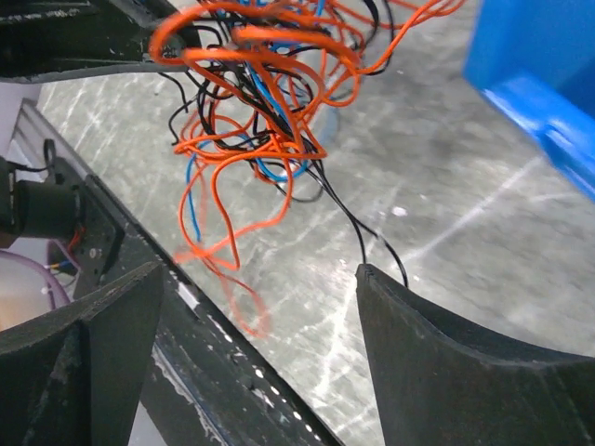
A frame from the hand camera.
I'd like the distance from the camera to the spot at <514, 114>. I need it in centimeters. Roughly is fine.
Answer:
15 centimeters
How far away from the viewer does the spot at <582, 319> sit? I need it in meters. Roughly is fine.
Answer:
0.18 meters
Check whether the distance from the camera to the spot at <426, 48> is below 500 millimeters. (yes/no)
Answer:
yes
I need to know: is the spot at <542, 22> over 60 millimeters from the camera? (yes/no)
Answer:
yes
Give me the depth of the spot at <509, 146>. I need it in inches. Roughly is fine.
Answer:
8 inches
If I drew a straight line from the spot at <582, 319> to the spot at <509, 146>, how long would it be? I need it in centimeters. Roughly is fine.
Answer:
8 centimeters
